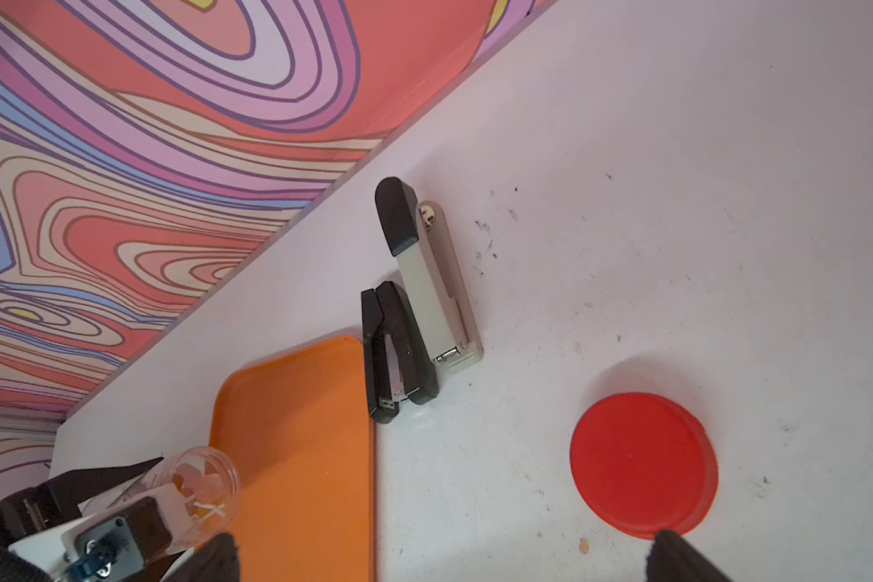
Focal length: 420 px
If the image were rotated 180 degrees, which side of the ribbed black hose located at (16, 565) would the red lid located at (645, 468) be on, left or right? Left.
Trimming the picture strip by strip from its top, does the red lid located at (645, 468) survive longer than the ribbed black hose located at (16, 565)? No.
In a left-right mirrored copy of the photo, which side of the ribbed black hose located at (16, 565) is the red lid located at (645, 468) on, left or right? Left.
